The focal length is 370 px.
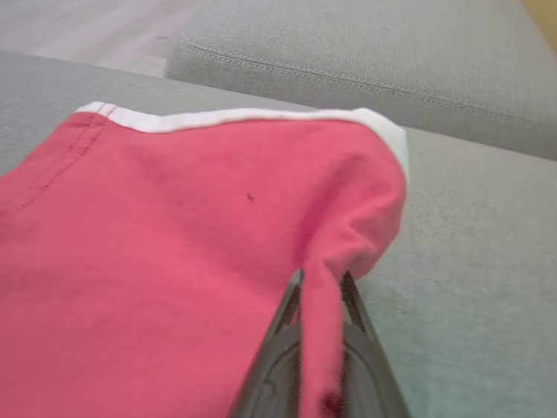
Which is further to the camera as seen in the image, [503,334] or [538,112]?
[538,112]

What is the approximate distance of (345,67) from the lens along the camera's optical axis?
0.45 metres

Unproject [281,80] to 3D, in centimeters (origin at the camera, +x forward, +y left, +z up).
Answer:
(45.7, -0.5, 15.1)

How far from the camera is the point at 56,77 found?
1.003 feet

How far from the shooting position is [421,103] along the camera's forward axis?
426 millimetres

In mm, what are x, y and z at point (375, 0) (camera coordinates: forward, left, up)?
(546, -141, 299)

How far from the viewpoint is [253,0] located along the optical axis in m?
0.55

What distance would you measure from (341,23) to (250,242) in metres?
0.43

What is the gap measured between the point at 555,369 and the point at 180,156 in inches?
7.67

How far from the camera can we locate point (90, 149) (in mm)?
204

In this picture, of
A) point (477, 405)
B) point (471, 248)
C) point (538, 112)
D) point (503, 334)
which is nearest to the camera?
point (477, 405)

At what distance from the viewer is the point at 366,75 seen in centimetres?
43.9

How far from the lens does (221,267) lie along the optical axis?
0.16 m

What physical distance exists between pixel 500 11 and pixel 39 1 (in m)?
1.69

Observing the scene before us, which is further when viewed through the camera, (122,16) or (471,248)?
(122,16)

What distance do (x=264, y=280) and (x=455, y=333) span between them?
8.6 centimetres

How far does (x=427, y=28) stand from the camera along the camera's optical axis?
50.0cm

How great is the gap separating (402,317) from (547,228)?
122 mm

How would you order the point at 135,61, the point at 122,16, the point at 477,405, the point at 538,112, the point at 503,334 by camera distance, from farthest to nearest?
1. the point at 122,16
2. the point at 135,61
3. the point at 538,112
4. the point at 503,334
5. the point at 477,405

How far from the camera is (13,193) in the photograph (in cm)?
18.1

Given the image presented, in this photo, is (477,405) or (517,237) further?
(517,237)

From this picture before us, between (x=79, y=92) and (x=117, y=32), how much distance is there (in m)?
1.27

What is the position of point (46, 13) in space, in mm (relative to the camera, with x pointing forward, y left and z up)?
(1493, 852, 719)
